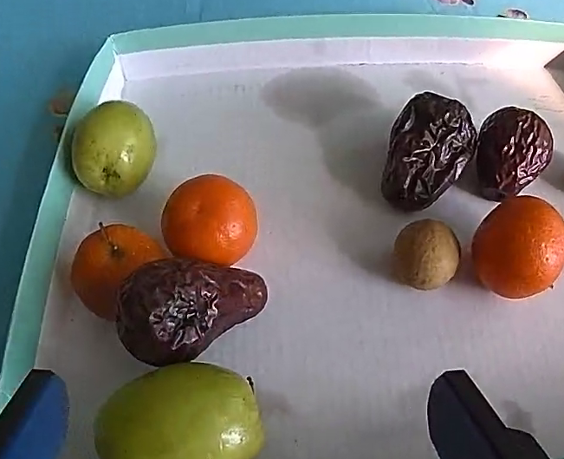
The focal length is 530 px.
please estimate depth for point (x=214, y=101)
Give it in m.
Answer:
That's 0.270 metres.
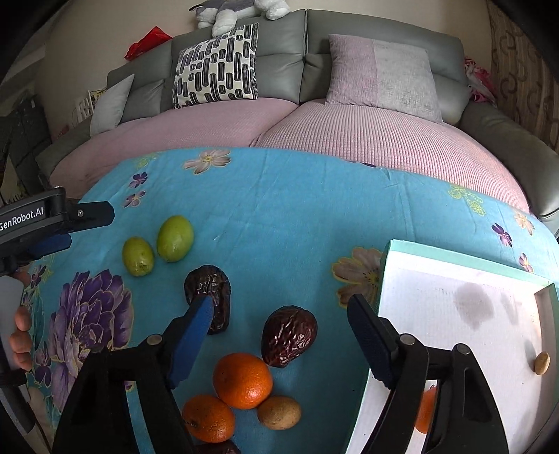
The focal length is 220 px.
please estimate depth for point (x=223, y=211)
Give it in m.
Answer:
That's 0.243 metres.
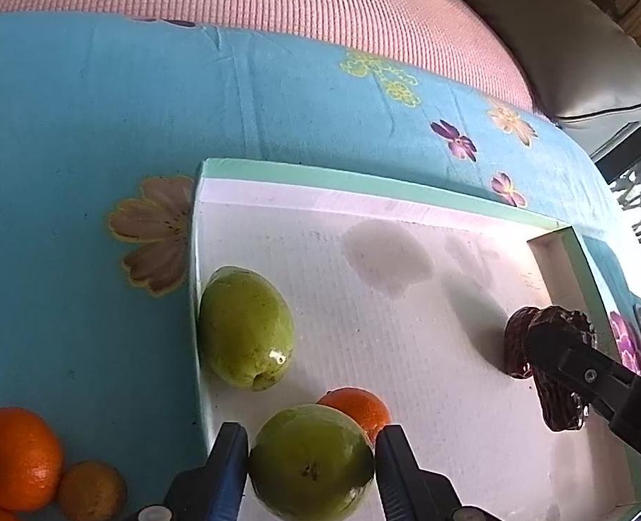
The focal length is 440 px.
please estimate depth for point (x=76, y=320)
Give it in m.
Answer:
That's 0.165 metres.
